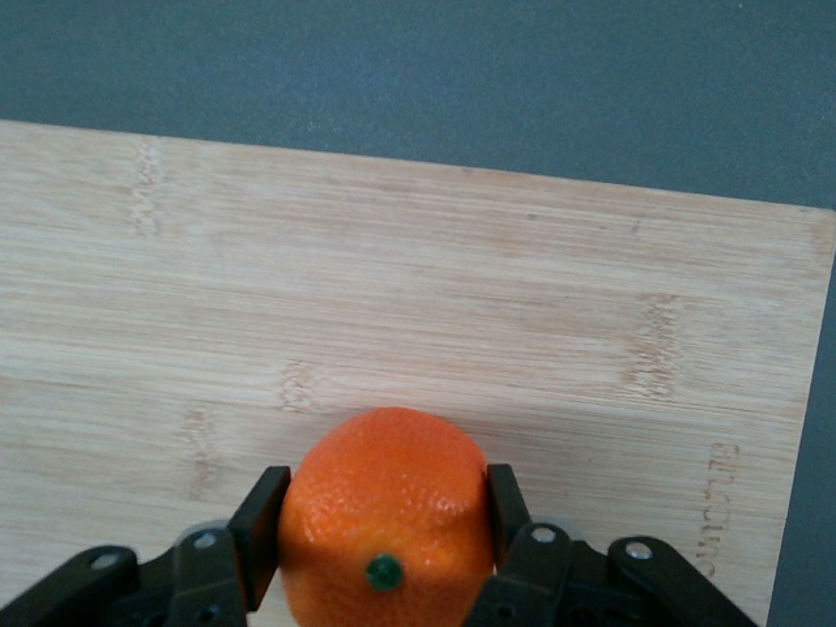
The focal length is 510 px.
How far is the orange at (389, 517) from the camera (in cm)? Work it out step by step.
True span ≈ 5.5 cm
Edges: (281, 517), (489, 517)
Span in pixels = 489 − 281 = 208 px
Depth = focal length × true span ÷ span in pixels = 510 × 5.5 ÷ 208 = 13.5 cm
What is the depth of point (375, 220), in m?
0.176
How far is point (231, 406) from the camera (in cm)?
18.3
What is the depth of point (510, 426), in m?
0.180
